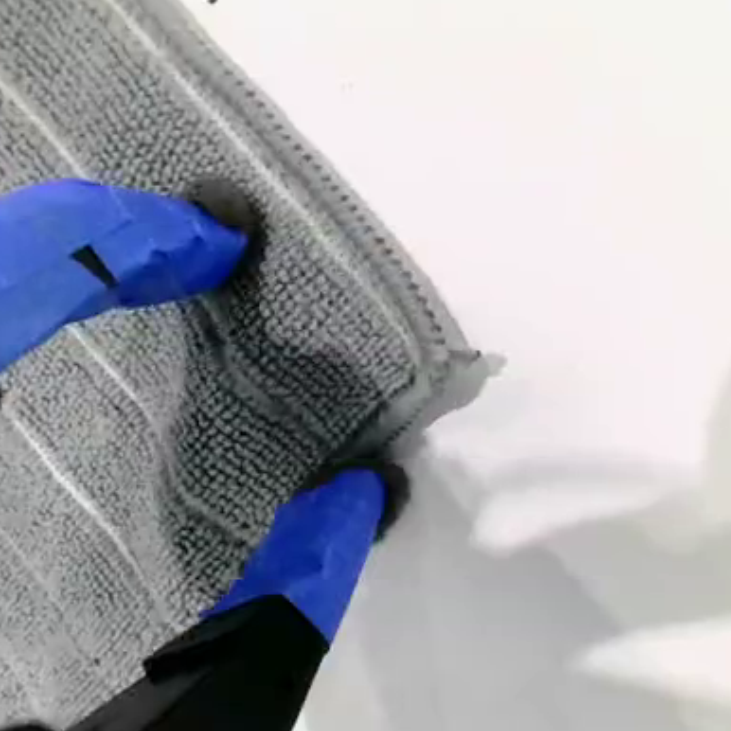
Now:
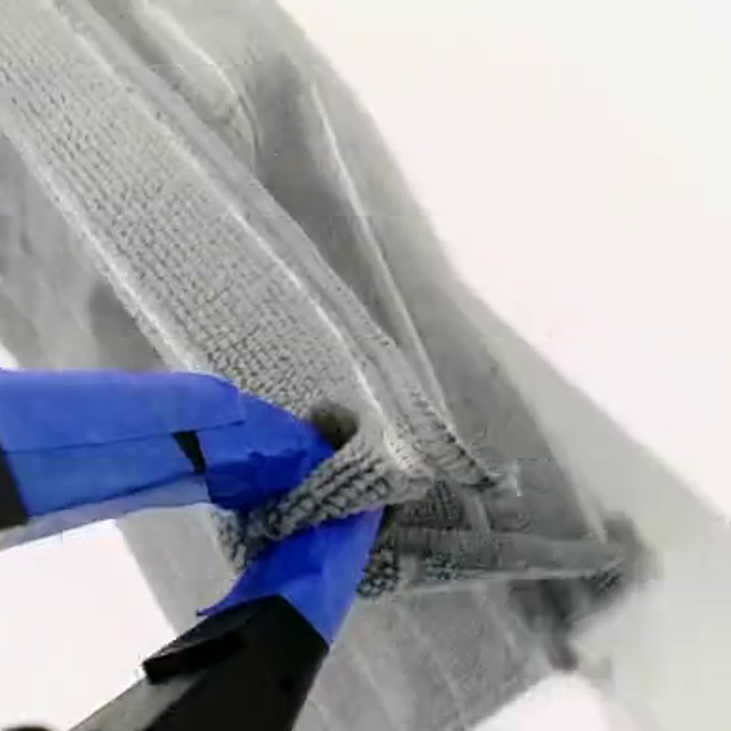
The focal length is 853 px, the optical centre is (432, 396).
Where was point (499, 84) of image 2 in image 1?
out of view
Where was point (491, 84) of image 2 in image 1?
out of view
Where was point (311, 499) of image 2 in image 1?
moved
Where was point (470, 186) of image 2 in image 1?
out of view
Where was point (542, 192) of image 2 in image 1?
out of view
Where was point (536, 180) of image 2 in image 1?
out of view
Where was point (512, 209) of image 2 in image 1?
out of view
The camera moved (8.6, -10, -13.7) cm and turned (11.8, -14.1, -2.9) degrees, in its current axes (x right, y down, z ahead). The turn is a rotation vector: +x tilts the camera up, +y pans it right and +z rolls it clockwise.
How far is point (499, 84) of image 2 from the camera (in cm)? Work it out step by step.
Match in image 1: out of view, so can't triangulate
Depth by eye ≈ 18.1 cm
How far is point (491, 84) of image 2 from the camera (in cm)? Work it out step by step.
Match in image 1: out of view, so can't triangulate
Depth by eye ≈ 18.2 cm
